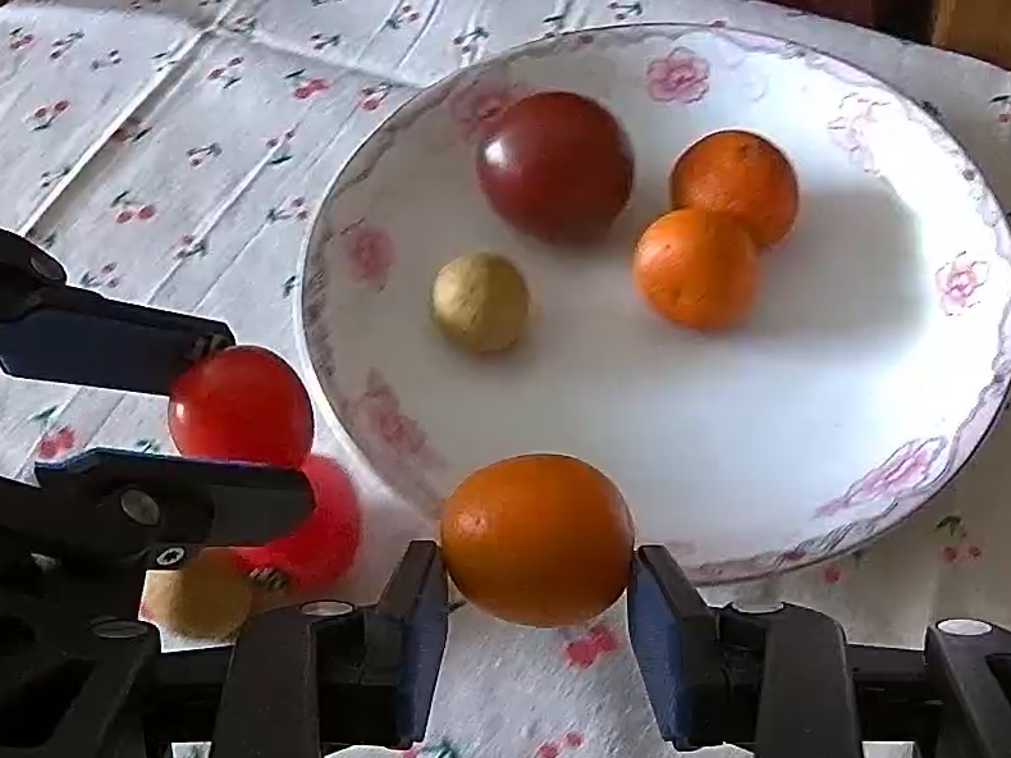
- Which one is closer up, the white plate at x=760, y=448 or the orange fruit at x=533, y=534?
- Closer: the orange fruit
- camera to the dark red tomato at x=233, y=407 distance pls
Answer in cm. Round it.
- About 17 cm.
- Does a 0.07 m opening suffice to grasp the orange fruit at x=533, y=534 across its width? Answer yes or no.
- Yes
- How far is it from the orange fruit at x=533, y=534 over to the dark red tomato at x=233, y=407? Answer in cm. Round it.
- About 6 cm apart.
